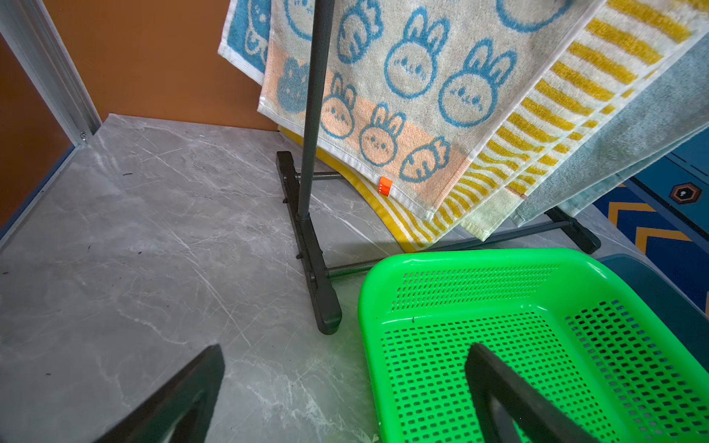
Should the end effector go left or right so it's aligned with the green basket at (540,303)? right
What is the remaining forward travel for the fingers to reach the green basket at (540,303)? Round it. 23 centimeters
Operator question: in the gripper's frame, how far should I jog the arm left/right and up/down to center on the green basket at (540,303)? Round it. right by 30 centimeters, down by 20 centimeters
